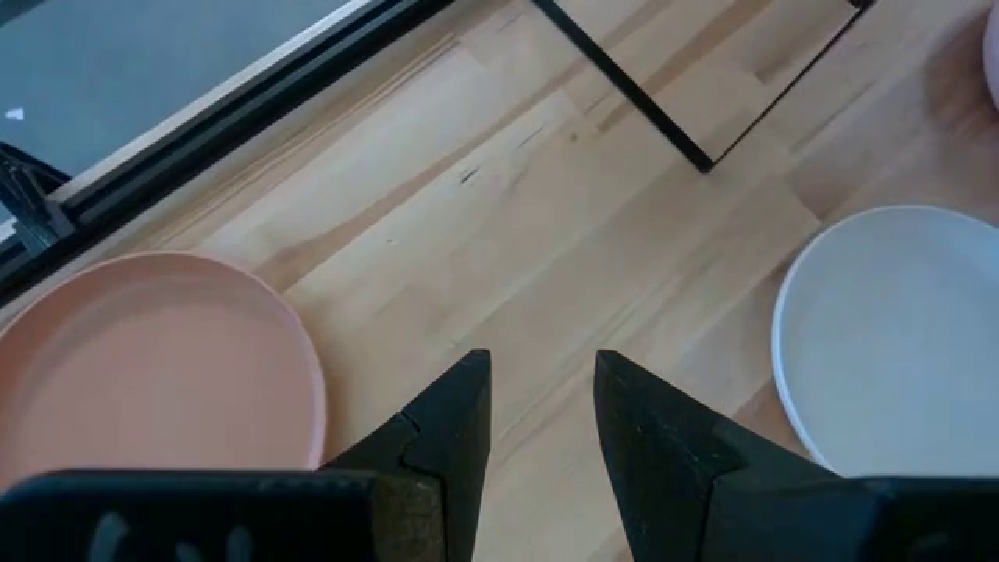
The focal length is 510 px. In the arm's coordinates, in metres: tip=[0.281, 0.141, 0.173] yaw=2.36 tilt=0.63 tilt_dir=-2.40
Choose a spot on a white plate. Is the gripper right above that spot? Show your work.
White plate: at (885, 314)
Going straight down, the gripper lands at: (511, 411)
Offset right in the picture ≈ 0.231 m
Offset up in the picture ≈ 0.056 m
Picture right, in the arm's axes = (cos(yaw), sin(yaw)) = (cos(2.36), sin(2.36)) = (-0.710, 0.704)
Picture up, in the arm's axes = (-sin(yaw), cos(yaw)) = (-0.704, -0.710)
Move = offset right × picture right + offset up × picture up = 0.231 × (-0.710, 0.704) + 0.056 × (-0.704, -0.710) = (-0.203, 0.123) m
Target = tip + move = (0.281, 0.141) + (-0.203, 0.123) = (0.078, 0.264) m
Length of the move = √((-0.203)² + 0.123²) = 0.237 m
Lined up (within 0.02 m)? 0.237 ≥ 0.02, so no
